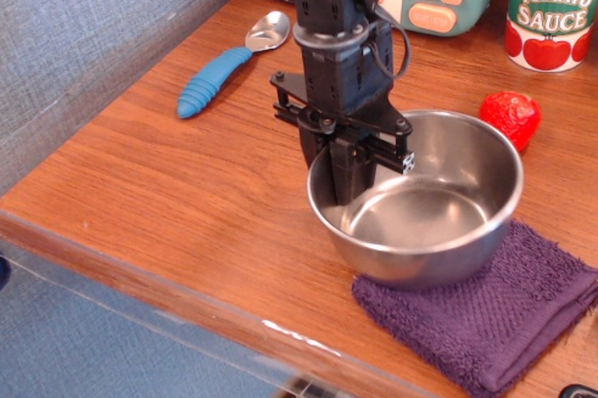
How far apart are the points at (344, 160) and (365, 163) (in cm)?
2.9
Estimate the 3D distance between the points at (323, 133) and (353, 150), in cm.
3.0
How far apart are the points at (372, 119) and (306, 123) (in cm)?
4.7
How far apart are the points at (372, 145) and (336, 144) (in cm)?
2.0
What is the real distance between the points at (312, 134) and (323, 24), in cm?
7.0
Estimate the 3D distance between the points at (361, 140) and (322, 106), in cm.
2.9
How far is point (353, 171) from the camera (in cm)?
42.2
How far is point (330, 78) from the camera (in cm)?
39.7
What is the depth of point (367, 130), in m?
0.417
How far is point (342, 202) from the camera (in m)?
0.442
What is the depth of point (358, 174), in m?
0.443
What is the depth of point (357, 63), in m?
0.400
